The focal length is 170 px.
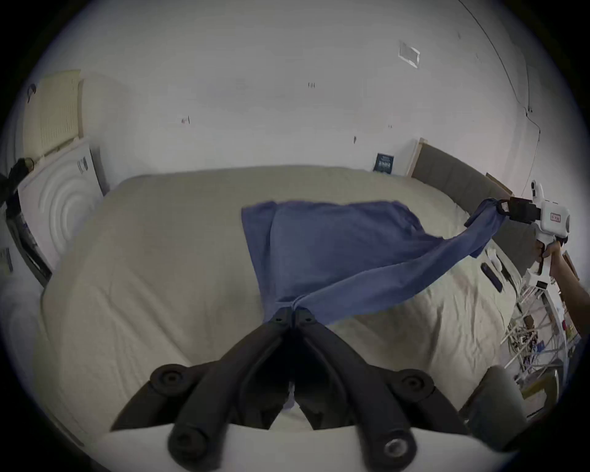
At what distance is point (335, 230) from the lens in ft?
1.457

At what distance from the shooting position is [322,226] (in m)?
0.449

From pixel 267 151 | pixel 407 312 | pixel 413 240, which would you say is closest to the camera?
pixel 407 312

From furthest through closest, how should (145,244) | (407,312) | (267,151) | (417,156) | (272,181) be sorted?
1. (417,156)
2. (267,151)
3. (272,181)
4. (145,244)
5. (407,312)

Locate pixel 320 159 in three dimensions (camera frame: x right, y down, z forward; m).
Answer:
(0.150, -0.466, 0.982)

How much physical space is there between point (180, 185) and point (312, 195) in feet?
1.790

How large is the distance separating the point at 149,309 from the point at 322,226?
0.428m

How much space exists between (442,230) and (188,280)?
864 mm

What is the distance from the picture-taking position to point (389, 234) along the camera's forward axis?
454 millimetres

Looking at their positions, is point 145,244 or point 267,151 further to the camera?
point 267,151

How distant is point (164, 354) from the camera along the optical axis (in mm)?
173

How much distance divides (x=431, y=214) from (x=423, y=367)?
0.705 m

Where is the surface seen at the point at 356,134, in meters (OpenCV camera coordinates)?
(0.380, -0.638, 0.928)

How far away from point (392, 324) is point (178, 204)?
659mm

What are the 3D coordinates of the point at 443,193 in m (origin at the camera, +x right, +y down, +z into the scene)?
(0.985, -0.287, 0.863)

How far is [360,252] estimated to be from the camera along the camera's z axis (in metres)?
0.401

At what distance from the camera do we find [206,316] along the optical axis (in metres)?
0.241

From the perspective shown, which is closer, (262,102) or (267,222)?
(267,222)

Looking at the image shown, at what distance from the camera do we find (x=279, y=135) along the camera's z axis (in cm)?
82.6

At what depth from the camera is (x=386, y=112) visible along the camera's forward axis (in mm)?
849

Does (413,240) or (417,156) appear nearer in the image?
(413,240)

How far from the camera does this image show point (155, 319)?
21.1 cm

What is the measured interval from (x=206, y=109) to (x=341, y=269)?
917 mm
